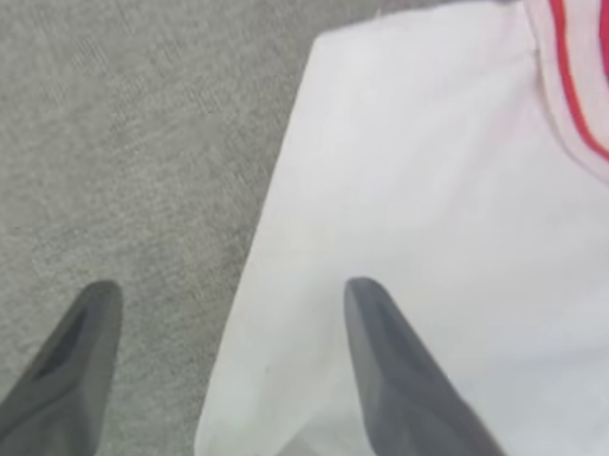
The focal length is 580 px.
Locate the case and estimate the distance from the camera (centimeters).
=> I don't see the case anywhere in the frame.
Can the camera see the white sleeve right now? (Y/N)
=> Y
How far is the point at (x=221, y=260) located from the point at (x=330, y=442)?
=> 5.3 cm
Depth reading at the point at (x=585, y=200)?
=> 14.4 cm
